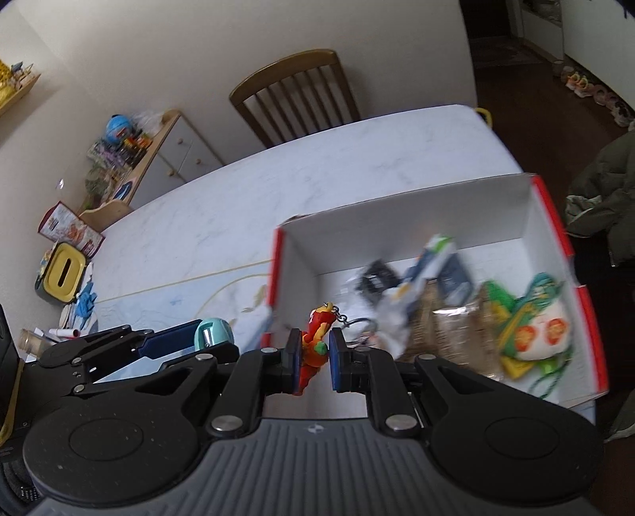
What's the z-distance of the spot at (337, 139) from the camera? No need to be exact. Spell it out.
fifty-four centimetres
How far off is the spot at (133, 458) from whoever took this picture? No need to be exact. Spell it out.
four centimetres
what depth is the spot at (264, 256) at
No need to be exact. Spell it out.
forty-six centimetres
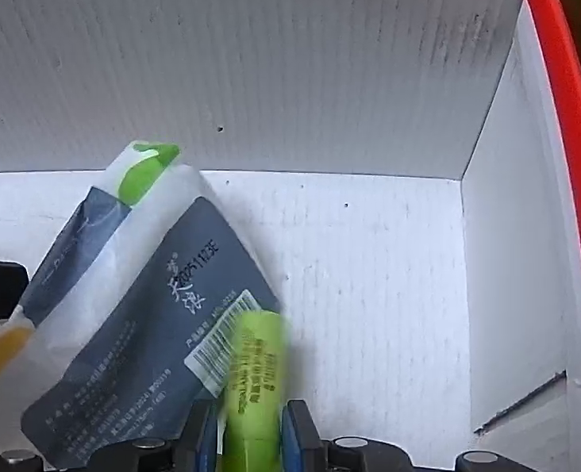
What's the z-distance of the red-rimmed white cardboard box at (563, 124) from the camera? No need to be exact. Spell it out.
twelve centimetres
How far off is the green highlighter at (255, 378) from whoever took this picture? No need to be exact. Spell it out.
fourteen centimetres
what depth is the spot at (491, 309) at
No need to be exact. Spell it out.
eighteen centimetres
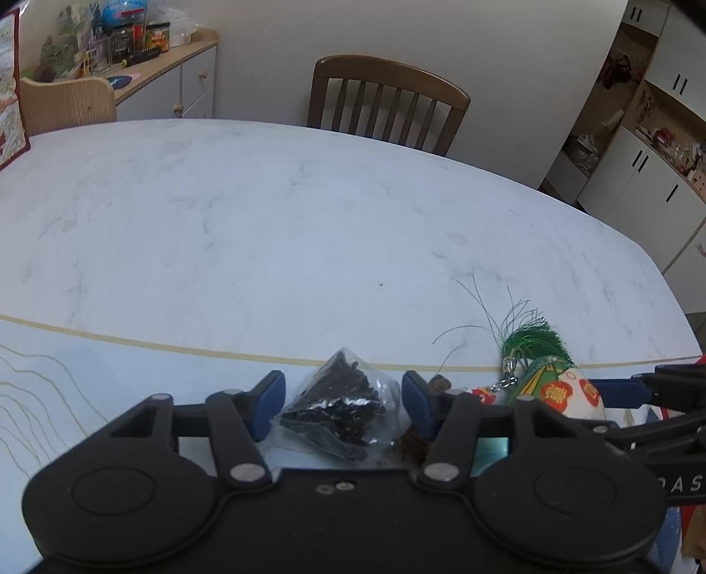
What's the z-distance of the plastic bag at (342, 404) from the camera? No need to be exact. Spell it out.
thirteen centimetres
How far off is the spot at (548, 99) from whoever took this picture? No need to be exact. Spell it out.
eighty-five centimetres
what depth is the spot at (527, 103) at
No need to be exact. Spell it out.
eighty-seven centimetres
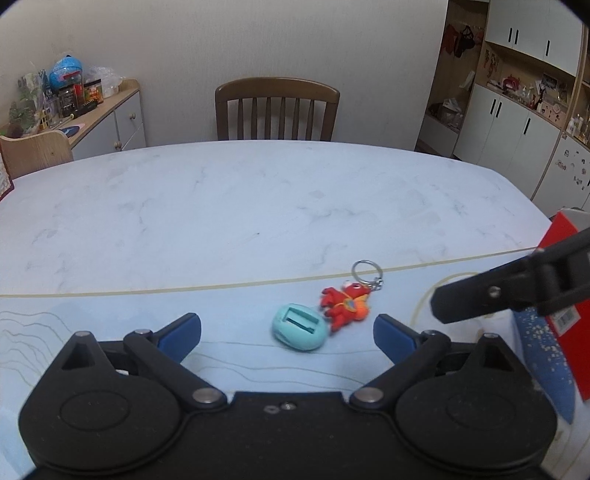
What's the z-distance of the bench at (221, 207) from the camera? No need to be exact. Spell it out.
thirty centimetres
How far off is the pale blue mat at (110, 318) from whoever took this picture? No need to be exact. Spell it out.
nineteen centimetres
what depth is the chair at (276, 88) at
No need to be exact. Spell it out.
eighty-five centimetres
